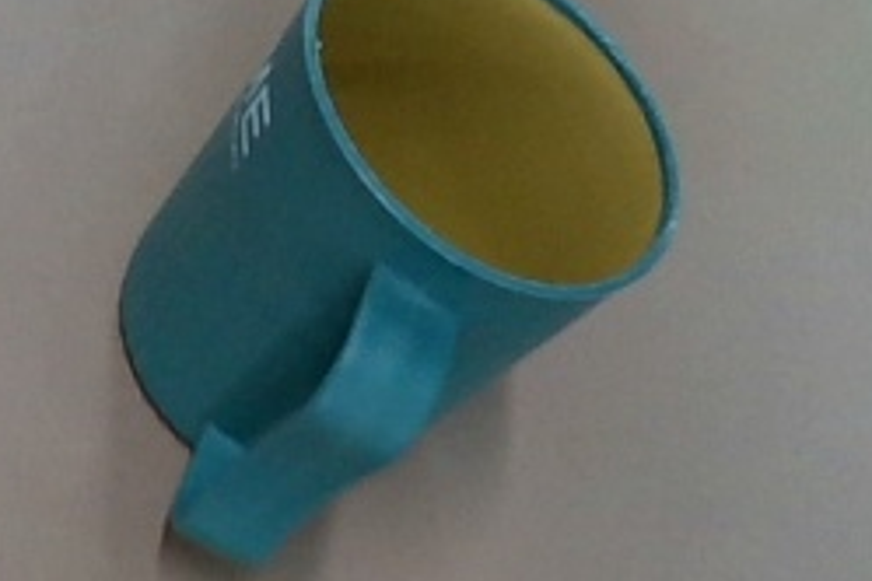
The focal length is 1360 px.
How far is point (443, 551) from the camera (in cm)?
30.5
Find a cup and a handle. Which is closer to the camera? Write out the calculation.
Cup: at (436, 176), depth ≈ 30.4 cm
Handle: at (250, 491), depth ≈ 24.3 cm
Depths: 24.3 < 30.4
Answer: handle
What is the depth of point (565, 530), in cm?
32.4
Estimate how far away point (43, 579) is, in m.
0.260
